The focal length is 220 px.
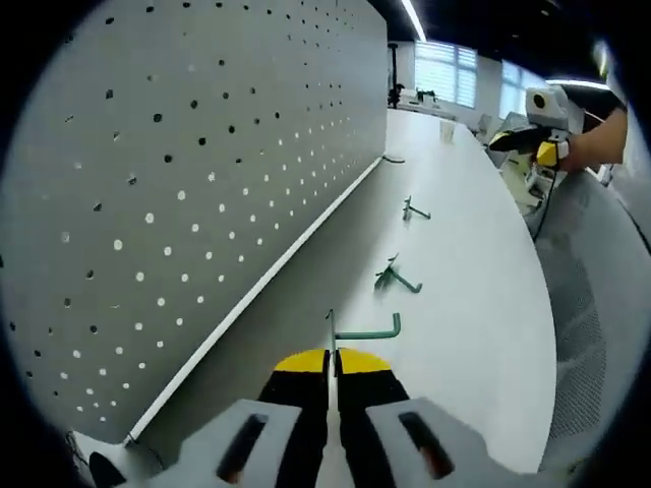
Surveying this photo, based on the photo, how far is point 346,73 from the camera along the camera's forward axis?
0.223 metres

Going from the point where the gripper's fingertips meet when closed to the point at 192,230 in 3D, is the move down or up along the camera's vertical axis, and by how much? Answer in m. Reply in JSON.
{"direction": "up", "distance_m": 0.062}

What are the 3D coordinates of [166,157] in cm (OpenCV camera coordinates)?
(-9.3, -5.2, 8.9)

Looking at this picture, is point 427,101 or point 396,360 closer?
point 396,360

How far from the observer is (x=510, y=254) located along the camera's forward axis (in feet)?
0.767

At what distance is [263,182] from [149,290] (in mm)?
127

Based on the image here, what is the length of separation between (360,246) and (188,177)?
0.201 metres

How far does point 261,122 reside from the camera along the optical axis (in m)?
0.146

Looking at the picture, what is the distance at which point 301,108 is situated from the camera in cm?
18.0

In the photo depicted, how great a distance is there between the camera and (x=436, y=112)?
2493 mm

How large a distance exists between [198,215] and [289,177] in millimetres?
104

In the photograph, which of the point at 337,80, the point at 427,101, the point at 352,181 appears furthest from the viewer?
the point at 427,101

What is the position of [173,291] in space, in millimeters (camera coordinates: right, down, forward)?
(-108, 30, 120)

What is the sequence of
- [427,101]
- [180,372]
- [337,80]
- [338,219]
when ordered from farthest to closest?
1. [427,101]
2. [338,219]
3. [337,80]
4. [180,372]

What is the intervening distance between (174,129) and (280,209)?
133 millimetres

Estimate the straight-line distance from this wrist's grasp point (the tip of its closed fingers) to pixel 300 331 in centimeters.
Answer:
6.4

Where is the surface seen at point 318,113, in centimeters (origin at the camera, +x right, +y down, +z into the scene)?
(-1.1, -15.1, 20.8)

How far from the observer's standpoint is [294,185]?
8.51 inches

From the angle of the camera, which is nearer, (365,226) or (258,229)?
(258,229)

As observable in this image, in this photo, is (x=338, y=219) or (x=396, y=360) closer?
(x=396, y=360)

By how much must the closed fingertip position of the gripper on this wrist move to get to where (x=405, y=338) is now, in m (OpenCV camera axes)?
(0.070, 0.029, 0.045)

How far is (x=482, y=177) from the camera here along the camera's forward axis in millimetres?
439

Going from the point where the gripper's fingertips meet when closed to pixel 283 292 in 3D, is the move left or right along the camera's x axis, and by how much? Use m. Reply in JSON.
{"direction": "left", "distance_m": 0.043}

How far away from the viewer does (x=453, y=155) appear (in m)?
0.563

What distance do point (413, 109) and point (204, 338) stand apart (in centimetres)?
365.1

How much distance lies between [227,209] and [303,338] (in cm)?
12.3

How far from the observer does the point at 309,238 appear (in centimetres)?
27.4
